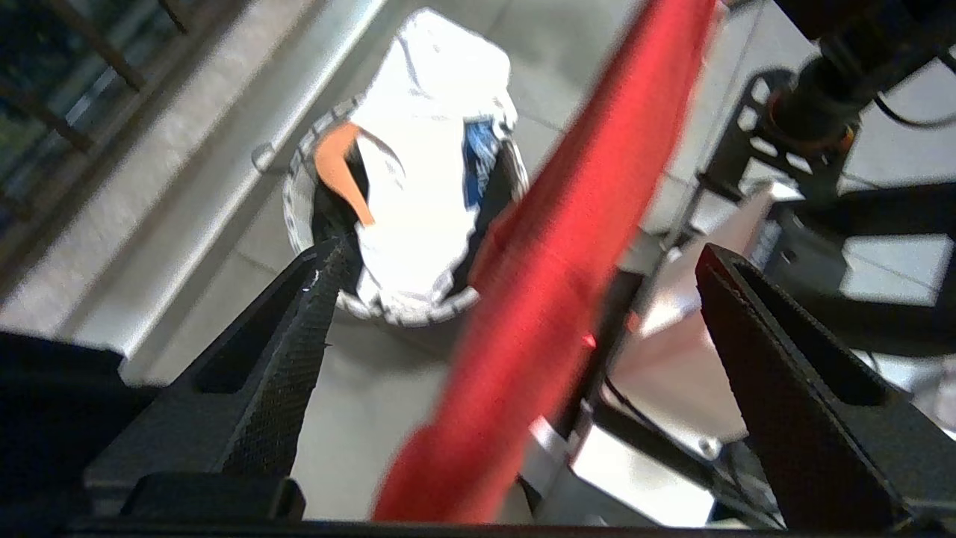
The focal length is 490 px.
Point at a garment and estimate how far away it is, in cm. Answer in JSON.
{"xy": [436, 90], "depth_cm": 71.4}
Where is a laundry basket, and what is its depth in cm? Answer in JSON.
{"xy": [314, 208], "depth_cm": 77.8}
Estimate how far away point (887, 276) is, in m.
1.11
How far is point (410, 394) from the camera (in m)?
0.99
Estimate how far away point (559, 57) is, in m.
1.21
